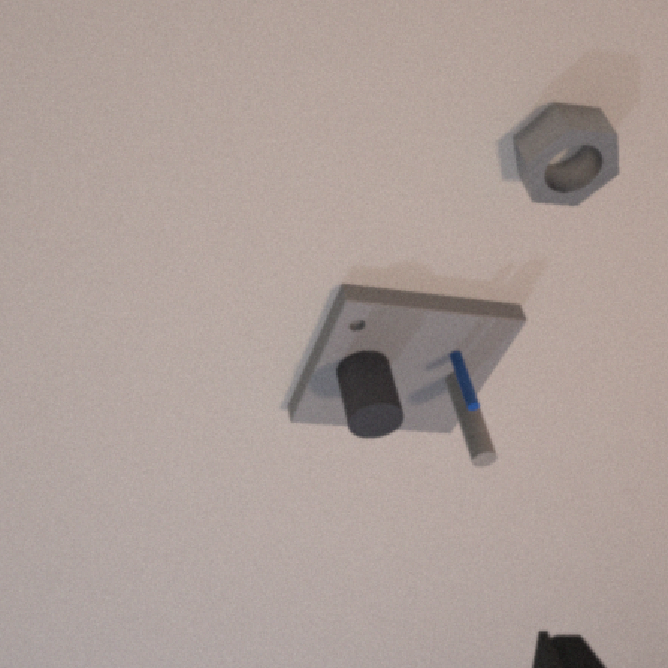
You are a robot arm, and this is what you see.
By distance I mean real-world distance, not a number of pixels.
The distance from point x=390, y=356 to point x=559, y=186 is 0.106 m.
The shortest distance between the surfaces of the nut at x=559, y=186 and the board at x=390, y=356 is 0.066 m.
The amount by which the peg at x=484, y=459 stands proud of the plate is 0.046 m.
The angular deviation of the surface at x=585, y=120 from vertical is 0°.
